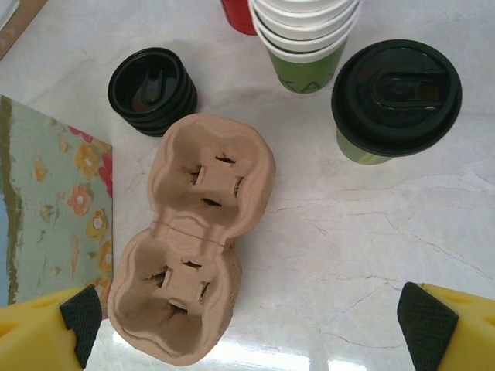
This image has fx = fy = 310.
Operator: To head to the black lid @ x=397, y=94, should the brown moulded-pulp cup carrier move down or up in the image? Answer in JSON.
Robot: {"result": "up"}
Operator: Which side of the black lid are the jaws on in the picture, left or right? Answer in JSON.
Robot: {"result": "left"}
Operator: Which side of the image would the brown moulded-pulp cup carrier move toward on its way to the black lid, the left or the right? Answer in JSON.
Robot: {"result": "right"}
